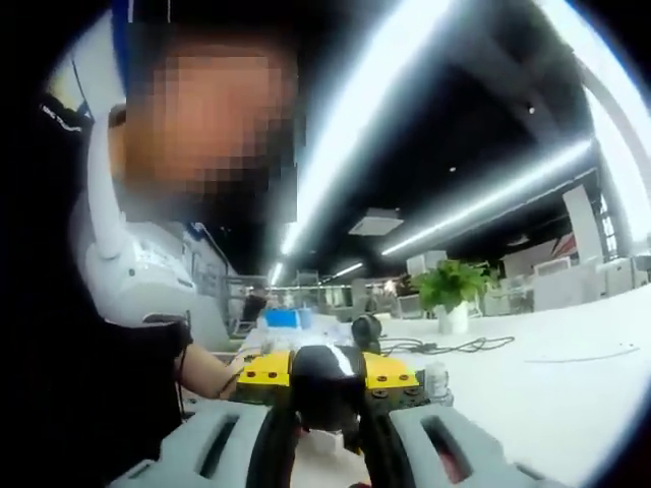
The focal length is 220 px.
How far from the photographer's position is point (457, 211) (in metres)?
3.905

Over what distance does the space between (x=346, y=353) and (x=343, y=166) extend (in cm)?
314.8

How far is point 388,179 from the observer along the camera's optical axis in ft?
10.744

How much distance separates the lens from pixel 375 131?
228.7cm

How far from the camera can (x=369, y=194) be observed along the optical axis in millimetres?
3727

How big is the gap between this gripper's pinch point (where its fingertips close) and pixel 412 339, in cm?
81.0

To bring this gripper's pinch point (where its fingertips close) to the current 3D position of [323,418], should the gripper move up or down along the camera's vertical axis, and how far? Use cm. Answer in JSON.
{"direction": "down", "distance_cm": 2.0}

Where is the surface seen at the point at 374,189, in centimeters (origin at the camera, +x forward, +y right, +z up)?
(355.6, 66.2, 109.4)

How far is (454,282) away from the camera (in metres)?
0.779

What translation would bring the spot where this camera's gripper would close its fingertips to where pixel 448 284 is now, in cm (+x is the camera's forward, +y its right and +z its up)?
(66.8, 44.6, -7.1)

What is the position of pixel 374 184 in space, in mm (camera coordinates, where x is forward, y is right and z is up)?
(3418, 640, 1141)

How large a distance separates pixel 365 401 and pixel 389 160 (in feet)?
10.365

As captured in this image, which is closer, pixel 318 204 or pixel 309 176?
pixel 309 176

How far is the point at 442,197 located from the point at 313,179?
7.998 ft

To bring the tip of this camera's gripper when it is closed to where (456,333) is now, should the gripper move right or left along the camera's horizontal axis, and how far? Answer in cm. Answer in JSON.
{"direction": "right", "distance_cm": 48.2}

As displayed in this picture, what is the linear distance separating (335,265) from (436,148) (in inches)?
165.94

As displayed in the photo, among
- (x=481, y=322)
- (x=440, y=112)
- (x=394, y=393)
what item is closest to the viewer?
(x=394, y=393)

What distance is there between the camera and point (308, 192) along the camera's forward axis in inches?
135.78

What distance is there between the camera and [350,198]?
3.841 meters

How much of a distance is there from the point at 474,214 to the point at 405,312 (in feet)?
8.538

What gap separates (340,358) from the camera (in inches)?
3.60

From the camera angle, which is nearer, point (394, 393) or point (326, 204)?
point (394, 393)

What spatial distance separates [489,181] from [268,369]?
420.1cm

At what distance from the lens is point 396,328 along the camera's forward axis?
1160mm

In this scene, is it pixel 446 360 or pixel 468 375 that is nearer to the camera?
pixel 468 375

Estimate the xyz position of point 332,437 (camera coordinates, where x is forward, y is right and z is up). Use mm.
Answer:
(202, -5, -237)

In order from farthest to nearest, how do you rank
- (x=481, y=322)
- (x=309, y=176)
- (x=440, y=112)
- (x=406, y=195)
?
1. (x=406, y=195)
2. (x=309, y=176)
3. (x=440, y=112)
4. (x=481, y=322)
